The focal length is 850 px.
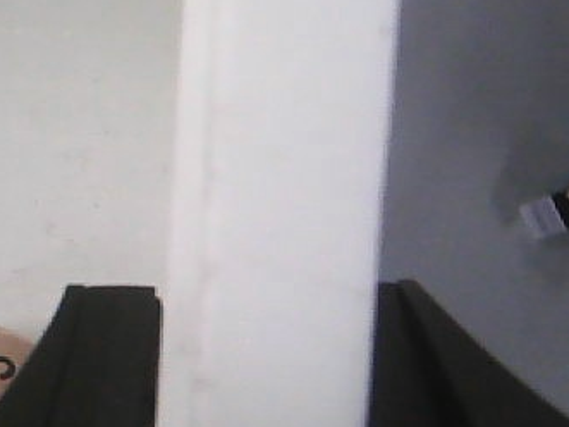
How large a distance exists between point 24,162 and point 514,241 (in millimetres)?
978

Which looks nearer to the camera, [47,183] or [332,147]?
[332,147]

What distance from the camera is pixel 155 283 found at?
0.31 meters

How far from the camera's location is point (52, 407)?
9.0 cm

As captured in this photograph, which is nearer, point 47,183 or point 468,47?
point 47,183

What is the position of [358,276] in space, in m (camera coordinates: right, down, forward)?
(0.007, 0.006, 0.085)

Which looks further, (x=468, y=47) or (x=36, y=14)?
(x=468, y=47)

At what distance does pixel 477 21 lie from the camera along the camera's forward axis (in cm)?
110.5

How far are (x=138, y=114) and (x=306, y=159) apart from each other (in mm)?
219

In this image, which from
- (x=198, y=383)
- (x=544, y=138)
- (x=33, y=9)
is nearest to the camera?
(x=198, y=383)

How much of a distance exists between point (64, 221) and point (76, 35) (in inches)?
2.57

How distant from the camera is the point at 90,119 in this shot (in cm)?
29.2

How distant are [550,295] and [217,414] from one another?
1136 millimetres

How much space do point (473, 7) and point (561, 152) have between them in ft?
0.71

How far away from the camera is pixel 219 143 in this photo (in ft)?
0.27

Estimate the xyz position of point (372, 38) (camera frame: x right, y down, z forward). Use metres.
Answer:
(0.009, -0.017, 0.084)

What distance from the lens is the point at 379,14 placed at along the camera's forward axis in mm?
84

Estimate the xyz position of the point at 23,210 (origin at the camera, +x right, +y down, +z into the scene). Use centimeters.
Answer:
(-9.1, -0.1, 29.6)

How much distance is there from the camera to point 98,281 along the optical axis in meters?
0.30

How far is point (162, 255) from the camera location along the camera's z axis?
30.7 centimetres

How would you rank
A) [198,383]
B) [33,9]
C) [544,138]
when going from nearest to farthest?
[198,383], [33,9], [544,138]

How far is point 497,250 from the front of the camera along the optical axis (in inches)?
45.28

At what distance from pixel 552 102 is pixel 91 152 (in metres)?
0.92
